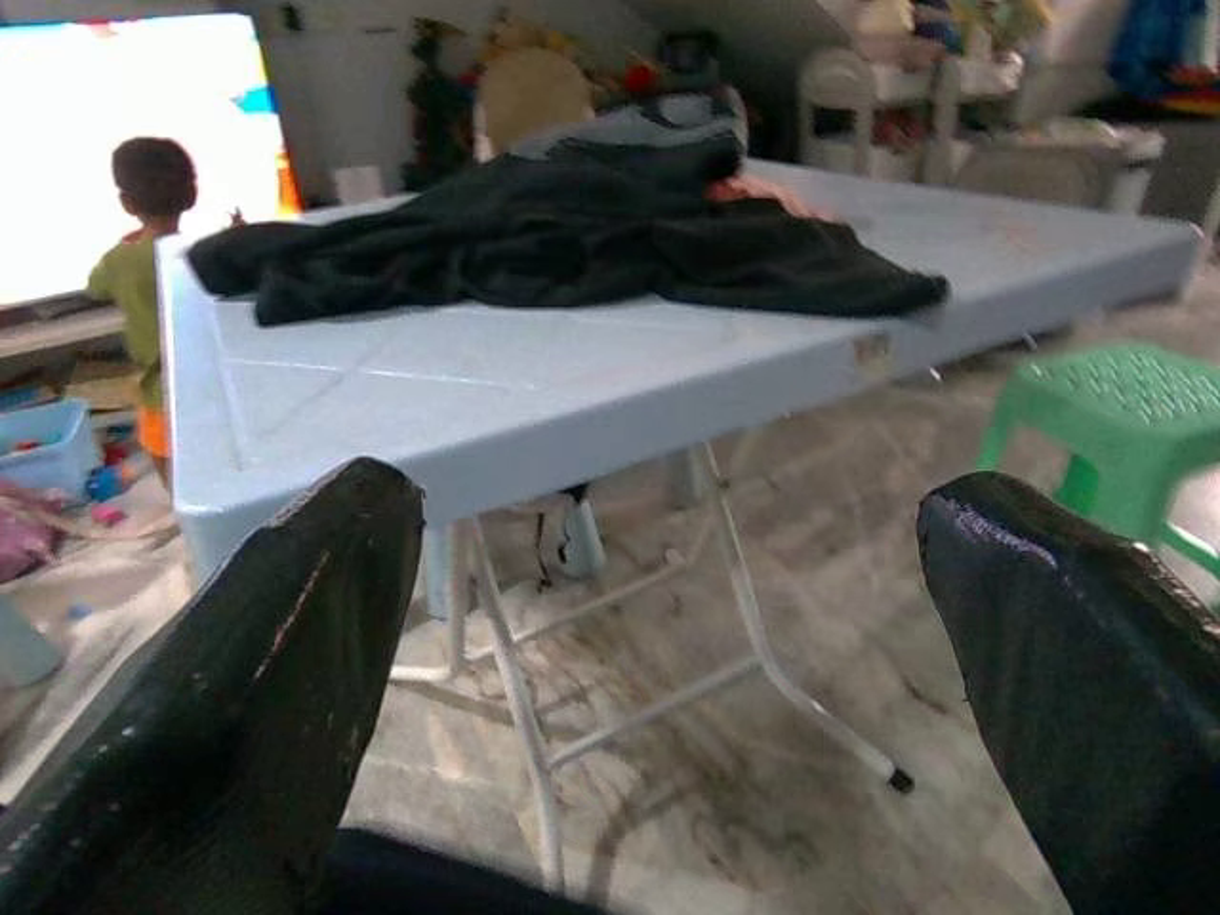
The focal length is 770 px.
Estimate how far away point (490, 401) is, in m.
0.379
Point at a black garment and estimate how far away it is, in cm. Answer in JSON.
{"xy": [553, 233], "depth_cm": 52.0}
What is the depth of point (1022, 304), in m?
0.486
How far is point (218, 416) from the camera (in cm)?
39.8
